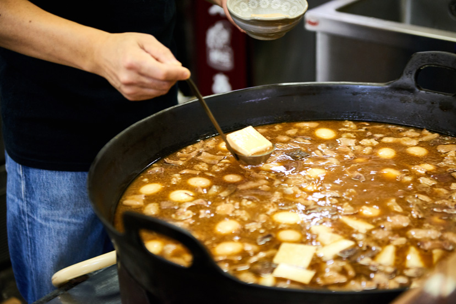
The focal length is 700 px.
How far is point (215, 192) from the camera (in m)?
1.24
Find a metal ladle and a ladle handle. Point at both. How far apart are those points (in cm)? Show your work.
Metal ladle: pixel (232, 150), depth: about 126.0 cm
Ladle handle: pixel (211, 115), depth: about 120.2 cm
Offset in the image plane: about 7.1 cm
Depth offset = 126.0 - 120.2 = 5.8 cm
Distance = sqrt(offset in the image plane^2 + depth offset^2) = sqrt(7.1^2 + 5.8^2) = 9.2 cm
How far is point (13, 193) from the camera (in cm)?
142.1
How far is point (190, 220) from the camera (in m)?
1.17
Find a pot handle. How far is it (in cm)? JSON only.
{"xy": [171, 232], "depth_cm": 89.8}
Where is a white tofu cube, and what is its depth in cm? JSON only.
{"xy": [248, 142], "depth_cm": 125.7}
